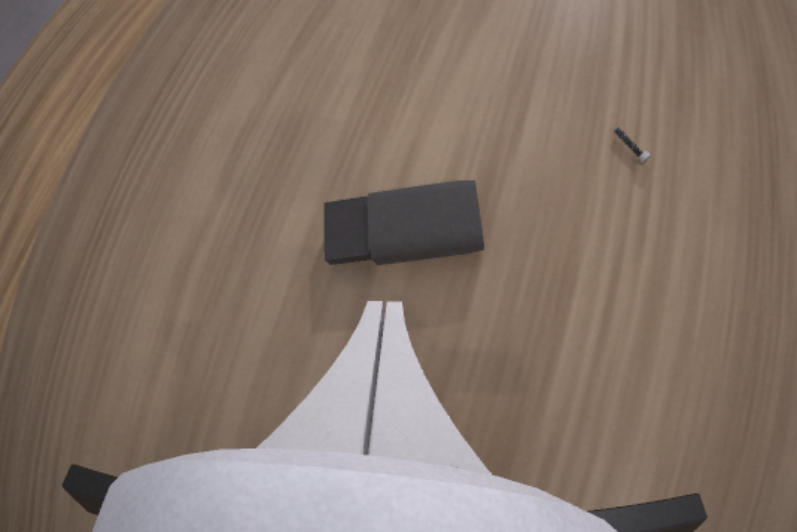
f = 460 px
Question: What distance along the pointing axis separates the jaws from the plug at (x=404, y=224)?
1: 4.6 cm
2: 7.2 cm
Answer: 1

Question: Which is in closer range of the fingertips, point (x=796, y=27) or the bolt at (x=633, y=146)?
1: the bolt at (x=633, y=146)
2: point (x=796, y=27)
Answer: 1

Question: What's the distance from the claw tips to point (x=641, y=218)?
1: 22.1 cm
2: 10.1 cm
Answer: 2

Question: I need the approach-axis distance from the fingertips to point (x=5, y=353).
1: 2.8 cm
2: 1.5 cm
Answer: 1

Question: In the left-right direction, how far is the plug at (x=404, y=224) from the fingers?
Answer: right 0.2 cm

